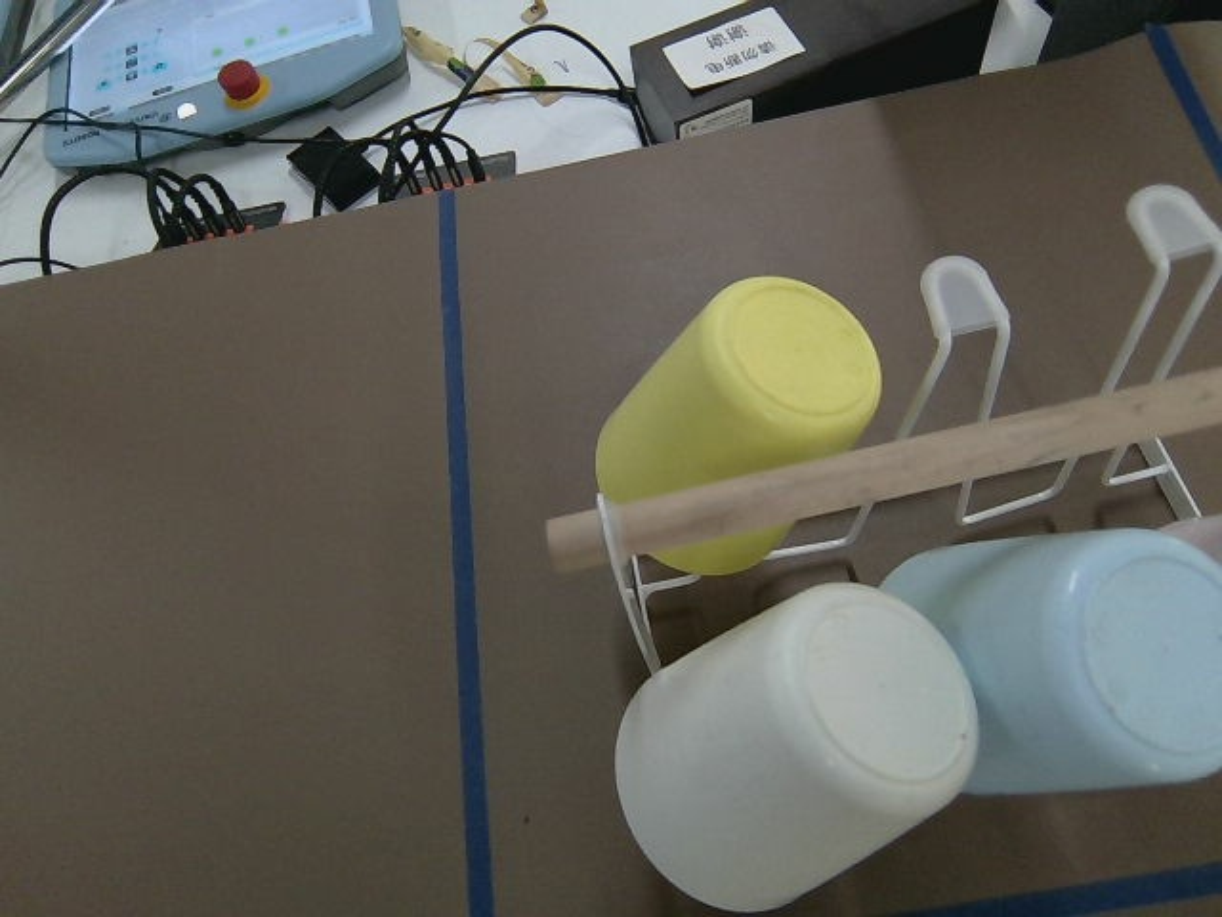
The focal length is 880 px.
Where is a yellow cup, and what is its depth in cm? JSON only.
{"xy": [770, 383], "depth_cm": 24.5}
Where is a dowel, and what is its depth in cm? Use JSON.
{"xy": [1186, 402], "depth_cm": 20.7}
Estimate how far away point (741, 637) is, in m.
0.225
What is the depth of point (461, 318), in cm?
46.9
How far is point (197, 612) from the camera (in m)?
0.416
